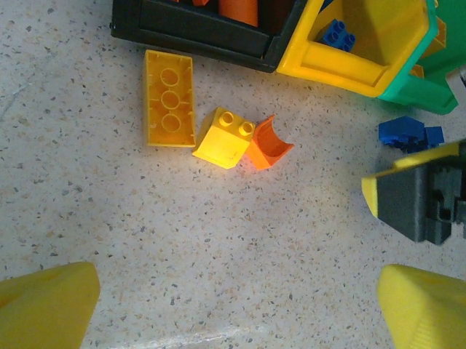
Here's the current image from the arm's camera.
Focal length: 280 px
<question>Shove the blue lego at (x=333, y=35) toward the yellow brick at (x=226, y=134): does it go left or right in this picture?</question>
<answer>Left</answer>
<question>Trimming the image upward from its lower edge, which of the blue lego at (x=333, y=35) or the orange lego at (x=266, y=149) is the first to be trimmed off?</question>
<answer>The orange lego</answer>
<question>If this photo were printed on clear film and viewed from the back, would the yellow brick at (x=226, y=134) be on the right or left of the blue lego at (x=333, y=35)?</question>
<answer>Right</answer>
